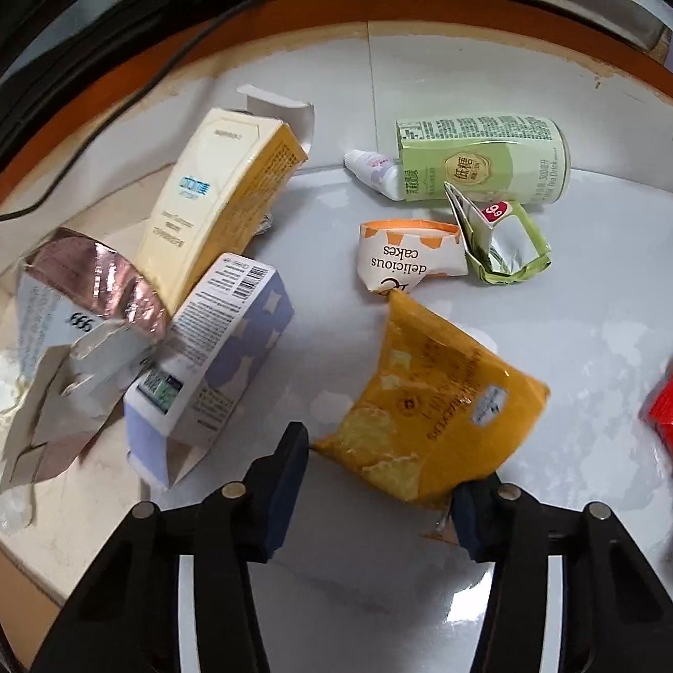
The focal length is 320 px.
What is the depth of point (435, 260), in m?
0.141
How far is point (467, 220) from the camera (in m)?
0.153
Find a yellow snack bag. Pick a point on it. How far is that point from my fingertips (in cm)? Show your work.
Where the fingertips would meet: at (365, 432), depth ≈ 13.1 cm
Yellow snack bag: at (436, 409), depth ≈ 9.4 cm
Ahead = object depth - fingertip depth = 9.4 - 13.1 = -3.7 cm
Right of the fingertips ≈ 2.1 cm
Down from the fingertips ≈ -1.7 cm
Total distance = √(ahead² + right² + down²) = √((-3.7)² + 2.1² + (-1.7)²) = 4.6 cm
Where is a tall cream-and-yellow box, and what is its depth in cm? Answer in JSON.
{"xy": [218, 197], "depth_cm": 10.8}
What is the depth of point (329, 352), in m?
0.147
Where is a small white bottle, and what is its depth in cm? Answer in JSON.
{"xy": [376, 171], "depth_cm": 18.5}
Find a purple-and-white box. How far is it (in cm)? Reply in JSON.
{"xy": [218, 363], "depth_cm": 11.2}
